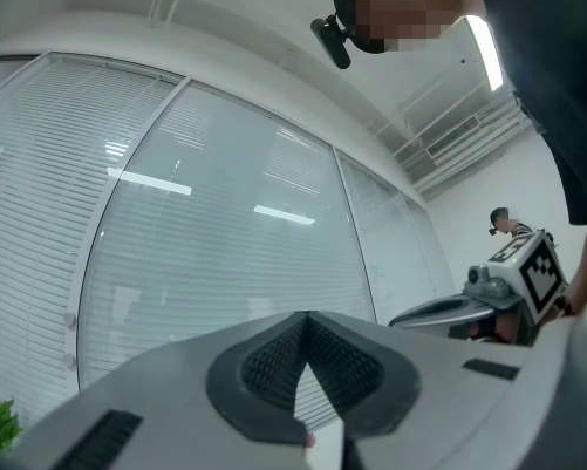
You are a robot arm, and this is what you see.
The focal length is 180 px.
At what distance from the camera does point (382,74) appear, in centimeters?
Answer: 160.7
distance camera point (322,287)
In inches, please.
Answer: 28.5
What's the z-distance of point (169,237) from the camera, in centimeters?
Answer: 47.4
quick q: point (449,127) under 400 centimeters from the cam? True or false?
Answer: True.
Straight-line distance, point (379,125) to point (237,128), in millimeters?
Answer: 2618
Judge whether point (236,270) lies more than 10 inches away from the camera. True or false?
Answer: True.
